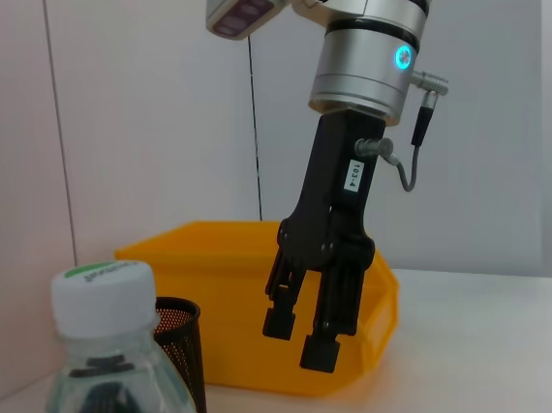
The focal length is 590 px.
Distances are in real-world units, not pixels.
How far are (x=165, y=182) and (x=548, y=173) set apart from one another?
1804 millimetres

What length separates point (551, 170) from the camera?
6.995 ft

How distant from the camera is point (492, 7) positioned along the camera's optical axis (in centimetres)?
75.6

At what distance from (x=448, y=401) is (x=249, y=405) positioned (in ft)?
0.496

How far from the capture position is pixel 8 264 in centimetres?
50.4

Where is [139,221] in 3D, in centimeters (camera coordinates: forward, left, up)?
(66.6, 15.5, -1.8)

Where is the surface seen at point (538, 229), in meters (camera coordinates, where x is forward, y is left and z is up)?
(0.772, -0.335, -0.030)

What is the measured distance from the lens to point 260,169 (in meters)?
0.931

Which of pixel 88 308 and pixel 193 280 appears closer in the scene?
pixel 88 308

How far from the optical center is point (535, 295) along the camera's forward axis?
0.686 m

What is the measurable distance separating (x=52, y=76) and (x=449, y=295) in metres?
0.496

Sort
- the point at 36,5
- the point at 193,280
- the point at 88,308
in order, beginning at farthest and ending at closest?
the point at 36,5
the point at 193,280
the point at 88,308

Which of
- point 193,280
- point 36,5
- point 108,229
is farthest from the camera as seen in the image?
point 108,229

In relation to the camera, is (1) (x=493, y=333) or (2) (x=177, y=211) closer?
(1) (x=493, y=333)

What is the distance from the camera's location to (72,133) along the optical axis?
0.574m

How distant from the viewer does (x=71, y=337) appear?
17.8cm

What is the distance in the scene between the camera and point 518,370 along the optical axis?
0.497 meters

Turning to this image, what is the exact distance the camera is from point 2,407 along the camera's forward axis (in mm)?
481

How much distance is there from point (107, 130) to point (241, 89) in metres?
0.313

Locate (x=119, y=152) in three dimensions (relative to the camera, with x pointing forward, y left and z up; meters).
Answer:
(0.637, 0.170, 0.059)

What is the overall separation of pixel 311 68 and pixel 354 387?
1.716 ft

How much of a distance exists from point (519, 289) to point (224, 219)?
0.390 meters

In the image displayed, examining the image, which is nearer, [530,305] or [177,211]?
[530,305]
